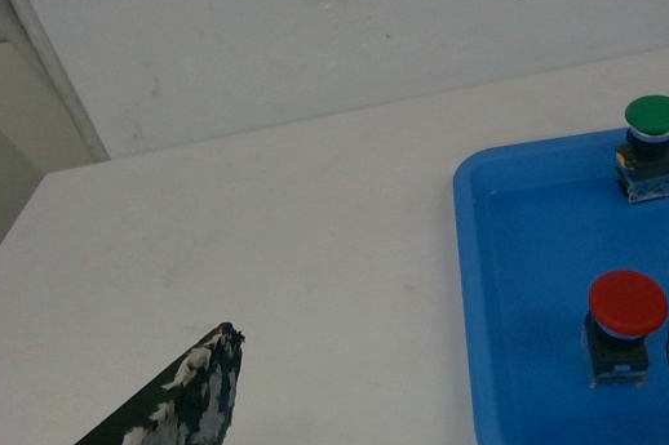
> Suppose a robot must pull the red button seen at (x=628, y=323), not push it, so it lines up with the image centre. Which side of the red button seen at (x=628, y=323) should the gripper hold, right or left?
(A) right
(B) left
B
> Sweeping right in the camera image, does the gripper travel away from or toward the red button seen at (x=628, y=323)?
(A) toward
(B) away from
A
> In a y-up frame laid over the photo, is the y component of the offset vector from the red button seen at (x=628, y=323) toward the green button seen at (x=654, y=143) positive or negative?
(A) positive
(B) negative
A
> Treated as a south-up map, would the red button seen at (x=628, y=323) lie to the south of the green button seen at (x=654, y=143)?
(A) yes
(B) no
B
